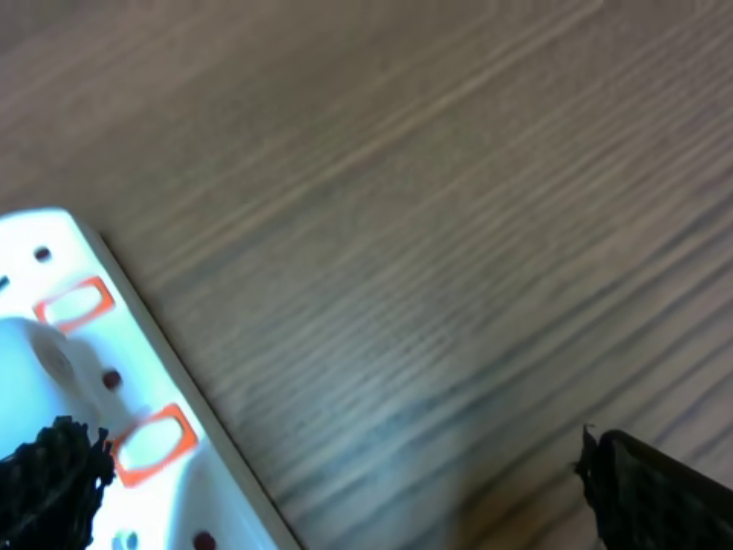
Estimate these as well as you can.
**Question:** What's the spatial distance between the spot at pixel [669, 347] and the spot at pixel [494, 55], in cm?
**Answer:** 13.1 cm

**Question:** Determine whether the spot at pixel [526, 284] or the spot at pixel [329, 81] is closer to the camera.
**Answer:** The spot at pixel [526, 284]

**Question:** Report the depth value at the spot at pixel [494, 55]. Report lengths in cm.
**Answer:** 20.6 cm

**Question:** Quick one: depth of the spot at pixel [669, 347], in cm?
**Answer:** 15.3 cm

